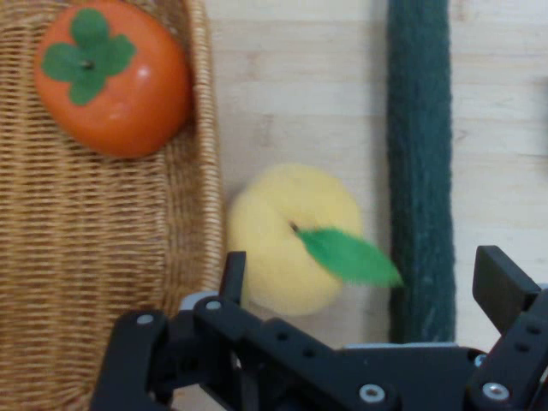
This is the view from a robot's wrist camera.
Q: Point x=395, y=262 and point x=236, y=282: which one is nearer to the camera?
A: Point x=236, y=282.
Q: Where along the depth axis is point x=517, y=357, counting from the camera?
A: Roughly 10.2 cm.
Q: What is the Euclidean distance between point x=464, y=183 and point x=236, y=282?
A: Roughly 21.4 cm.
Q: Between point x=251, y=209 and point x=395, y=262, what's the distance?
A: Roughly 9.3 cm.
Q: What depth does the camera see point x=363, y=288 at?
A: Roughly 30.7 cm.
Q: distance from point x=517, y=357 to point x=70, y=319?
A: Roughly 27.1 cm.
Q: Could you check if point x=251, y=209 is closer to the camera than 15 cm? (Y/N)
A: N.
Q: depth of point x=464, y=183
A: Roughly 32.2 cm.
